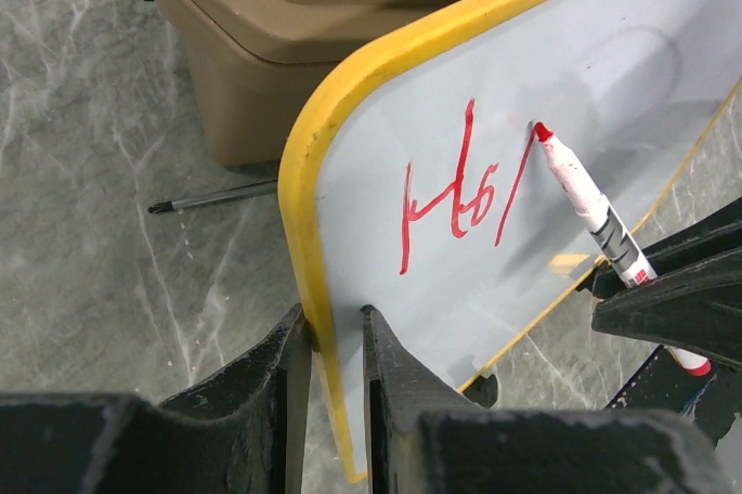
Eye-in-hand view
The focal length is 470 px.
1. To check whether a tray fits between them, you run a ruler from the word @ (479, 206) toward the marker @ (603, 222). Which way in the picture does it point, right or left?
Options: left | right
right
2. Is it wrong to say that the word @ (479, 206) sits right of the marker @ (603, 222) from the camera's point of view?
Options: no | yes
yes
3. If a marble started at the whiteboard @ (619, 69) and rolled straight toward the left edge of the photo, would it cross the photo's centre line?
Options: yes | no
yes
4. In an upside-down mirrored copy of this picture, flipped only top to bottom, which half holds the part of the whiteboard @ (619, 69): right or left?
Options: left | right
right
